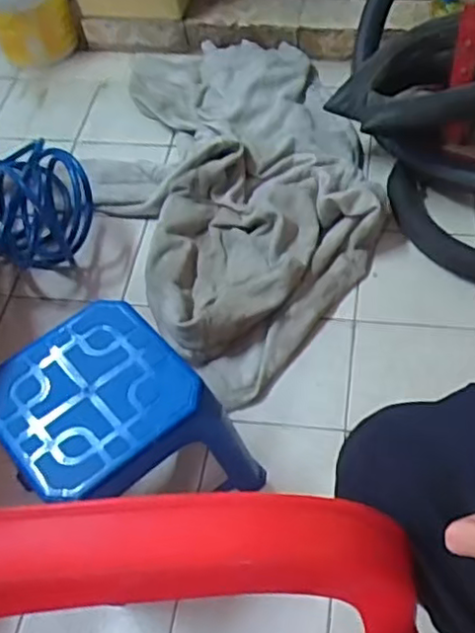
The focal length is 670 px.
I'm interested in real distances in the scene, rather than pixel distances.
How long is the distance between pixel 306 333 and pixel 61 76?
0.985 m

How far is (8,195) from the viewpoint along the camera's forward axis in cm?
131.9

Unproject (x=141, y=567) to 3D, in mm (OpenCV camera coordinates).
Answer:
(-48, 126, 336)

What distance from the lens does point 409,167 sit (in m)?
1.275

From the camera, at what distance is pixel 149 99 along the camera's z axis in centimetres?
150.4

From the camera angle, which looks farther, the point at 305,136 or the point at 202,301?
the point at 305,136

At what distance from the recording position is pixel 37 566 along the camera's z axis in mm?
341

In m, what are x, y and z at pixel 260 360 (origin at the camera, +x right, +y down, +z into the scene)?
(0.036, 0.070, 1.057)

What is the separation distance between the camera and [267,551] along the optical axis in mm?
338

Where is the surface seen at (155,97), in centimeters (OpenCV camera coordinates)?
(-17.5, -47.4, 151.1)

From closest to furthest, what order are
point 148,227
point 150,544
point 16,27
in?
1. point 150,544
2. point 148,227
3. point 16,27

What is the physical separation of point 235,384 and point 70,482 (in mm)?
369

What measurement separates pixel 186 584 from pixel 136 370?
18.90 inches

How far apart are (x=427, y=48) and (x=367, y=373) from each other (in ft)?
2.062

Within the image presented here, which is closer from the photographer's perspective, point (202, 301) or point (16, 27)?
point (202, 301)

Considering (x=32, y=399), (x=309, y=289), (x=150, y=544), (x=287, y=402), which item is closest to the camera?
(x=150, y=544)

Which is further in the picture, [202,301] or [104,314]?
[202,301]

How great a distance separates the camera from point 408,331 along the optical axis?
3.552ft

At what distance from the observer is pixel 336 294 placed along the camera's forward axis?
1.157m

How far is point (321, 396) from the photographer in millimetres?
1028

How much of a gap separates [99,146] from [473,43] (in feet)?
2.630

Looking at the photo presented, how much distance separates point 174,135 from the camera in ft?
4.743

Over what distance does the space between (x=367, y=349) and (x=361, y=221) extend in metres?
0.231
